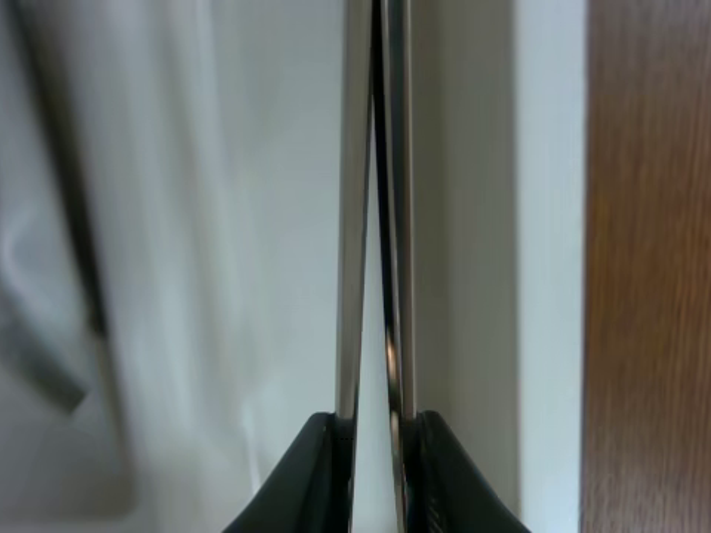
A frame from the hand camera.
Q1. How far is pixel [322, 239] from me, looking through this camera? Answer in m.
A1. 0.163

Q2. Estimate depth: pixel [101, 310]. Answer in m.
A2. 0.169

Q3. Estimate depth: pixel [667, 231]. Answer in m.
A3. 0.155

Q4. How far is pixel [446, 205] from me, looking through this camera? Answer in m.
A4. 0.159

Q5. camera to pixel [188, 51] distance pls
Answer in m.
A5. 0.153

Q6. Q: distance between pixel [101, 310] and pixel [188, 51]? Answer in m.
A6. 0.091

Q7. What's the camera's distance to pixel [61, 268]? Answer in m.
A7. 0.166

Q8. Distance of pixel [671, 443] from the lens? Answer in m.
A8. 0.169

